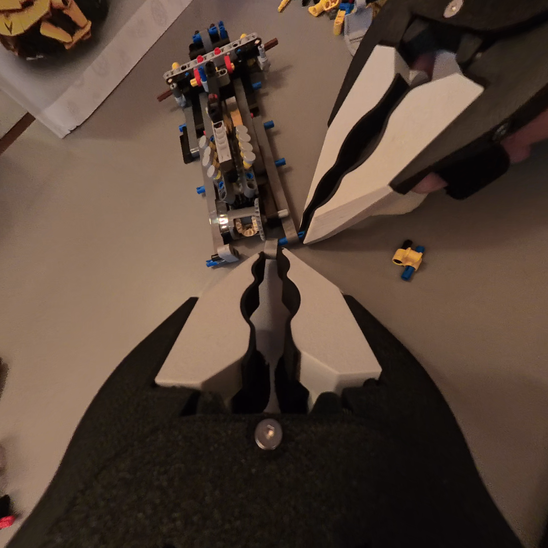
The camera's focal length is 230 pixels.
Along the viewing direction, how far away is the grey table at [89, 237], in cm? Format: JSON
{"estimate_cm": 19.5}
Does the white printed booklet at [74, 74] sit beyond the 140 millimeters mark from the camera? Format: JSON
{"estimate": true}
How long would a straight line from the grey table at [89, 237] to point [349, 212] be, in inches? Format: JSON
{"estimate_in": 8.2}
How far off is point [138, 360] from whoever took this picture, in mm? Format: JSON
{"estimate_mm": 69}
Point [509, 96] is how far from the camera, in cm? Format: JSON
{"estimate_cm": 7.4}
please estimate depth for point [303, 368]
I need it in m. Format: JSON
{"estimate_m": 0.070}
